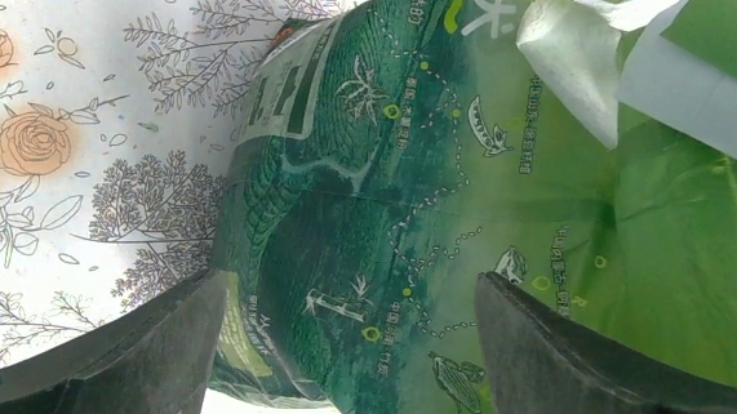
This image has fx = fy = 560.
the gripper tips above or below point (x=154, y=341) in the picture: above
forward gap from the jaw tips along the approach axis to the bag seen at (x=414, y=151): 6.5 cm
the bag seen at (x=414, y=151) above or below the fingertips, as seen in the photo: above
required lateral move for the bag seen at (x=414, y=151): right
